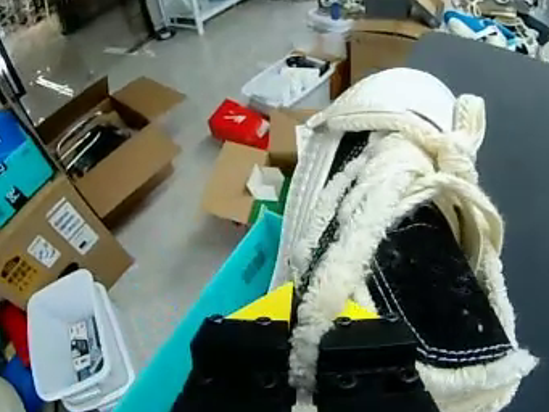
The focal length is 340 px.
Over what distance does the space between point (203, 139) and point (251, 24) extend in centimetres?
151.6

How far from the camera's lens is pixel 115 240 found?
4.153 feet

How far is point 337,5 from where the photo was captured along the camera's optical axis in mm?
1760

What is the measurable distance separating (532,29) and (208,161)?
1793mm

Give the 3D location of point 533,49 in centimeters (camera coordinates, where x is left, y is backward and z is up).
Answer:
(-110.1, -102.2, 63.9)

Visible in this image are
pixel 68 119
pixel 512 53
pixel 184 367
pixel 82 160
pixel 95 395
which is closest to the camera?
pixel 184 367

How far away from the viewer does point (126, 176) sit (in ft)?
4.206

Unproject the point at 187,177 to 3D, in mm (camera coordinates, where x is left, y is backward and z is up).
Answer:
(438, -1672, 134)

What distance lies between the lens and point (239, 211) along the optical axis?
3.371 ft

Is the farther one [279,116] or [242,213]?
[279,116]

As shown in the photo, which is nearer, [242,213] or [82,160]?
[242,213]

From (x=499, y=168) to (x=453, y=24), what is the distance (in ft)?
3.677

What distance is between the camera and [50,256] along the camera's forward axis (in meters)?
1.014

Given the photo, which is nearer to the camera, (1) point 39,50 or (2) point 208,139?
(2) point 208,139

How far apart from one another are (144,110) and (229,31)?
1.622 meters

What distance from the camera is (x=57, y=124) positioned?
1.435 meters

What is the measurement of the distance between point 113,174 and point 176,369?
1.186 m

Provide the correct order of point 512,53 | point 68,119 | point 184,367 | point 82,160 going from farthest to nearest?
1. point 68,119
2. point 82,160
3. point 512,53
4. point 184,367

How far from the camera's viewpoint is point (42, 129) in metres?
1.355

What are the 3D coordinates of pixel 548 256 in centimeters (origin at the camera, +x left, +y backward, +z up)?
(-38.8, -37.1, -8.9)

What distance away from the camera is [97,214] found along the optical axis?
120.6 centimetres

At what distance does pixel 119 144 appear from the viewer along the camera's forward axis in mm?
1430

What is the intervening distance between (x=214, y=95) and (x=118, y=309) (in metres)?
1.422
